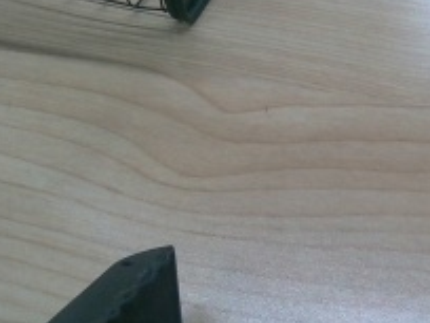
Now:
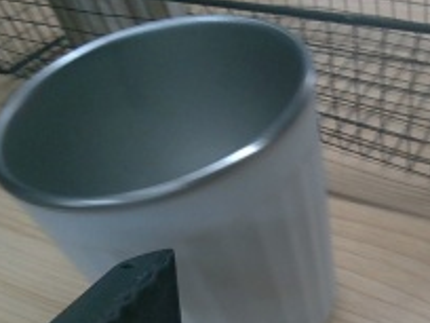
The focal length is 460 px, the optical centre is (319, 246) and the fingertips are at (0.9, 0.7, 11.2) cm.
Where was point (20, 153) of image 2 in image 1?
out of view
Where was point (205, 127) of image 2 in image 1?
out of view
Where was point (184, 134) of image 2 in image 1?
out of view
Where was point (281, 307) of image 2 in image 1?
out of view
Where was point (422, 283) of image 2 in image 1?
[90, 156]
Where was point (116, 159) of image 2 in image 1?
out of view
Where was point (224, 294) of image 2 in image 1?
out of view
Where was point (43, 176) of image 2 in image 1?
out of view
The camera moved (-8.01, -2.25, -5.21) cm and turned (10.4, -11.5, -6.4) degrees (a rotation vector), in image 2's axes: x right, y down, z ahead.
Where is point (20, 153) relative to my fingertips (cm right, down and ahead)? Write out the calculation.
In image 1: out of view, so can't triangulate
Depth ≈ 11.9 cm
Right of the camera = (x − centre x) × depth ÷ focal length = (20 − 319) × 11.9 ÷ 460 = -7.7 cm
Down from the camera = (y − centre y) × depth ÷ focal length = (153 − 246) × 11.9 ÷ 460 = -2.4 cm
From the fingertips = (right, down, depth) − fingertips = (-7.7, -2.4, 11.9) − (0.9, 0.7, 11.2) = (-8.6, -3.1, 0.7) cm
Between the fingers? no
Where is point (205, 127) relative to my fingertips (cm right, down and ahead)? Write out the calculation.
In image 1: out of view, so can't triangulate
Depth ≈ 16.9 cm
Right of the camera = (x − centre x) × depth ÷ focal length = (205 − 319) × 16.9 ÷ 460 = -4.2 cm
Down from the camera = (y − centre y) × depth ÷ focal length = (127 − 246) × 16.9 ÷ 460 = -4.4 cm
From the fingertips = (right, down, depth) − fingertips = (-4.2, -4.4, 16.9) − (0.9, 0.7, 11.2) = (-5.1, -5.1, 5.7) cm
Between the fingers? no
